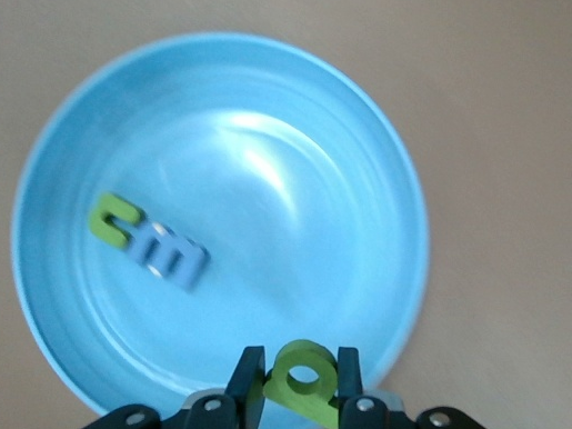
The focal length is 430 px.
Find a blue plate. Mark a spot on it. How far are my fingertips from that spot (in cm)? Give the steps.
Where the fingertips would meet: at (299, 388), depth ≈ 16.4 cm
Blue plate: at (334, 167), depth ≈ 22.2 cm
Ahead = object depth - fingertip depth = 22.2 - 16.4 = 5.8 cm
Right of the fingertips ≈ 1.5 cm
Down from the fingertips ≈ -9.2 cm
Distance = √(ahead² + right² + down²) = √(5.8² + 1.5² + (-9.2)²) = 11.0 cm
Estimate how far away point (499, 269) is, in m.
0.226
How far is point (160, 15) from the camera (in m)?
0.231
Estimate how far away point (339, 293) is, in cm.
22.2
